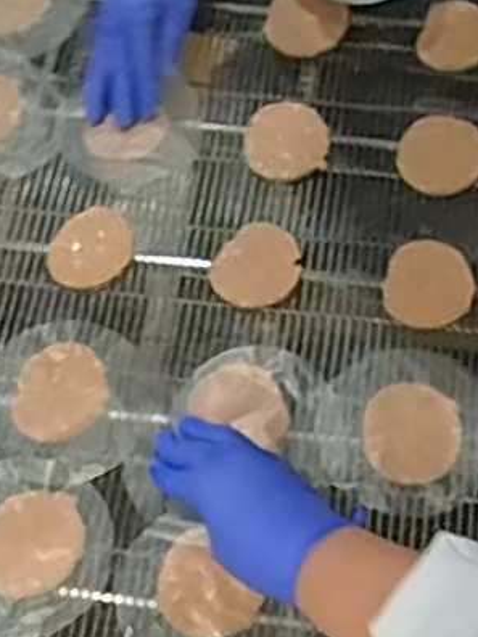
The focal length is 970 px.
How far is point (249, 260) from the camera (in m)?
0.71
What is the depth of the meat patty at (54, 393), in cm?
68.2
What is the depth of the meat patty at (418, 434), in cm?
65.1
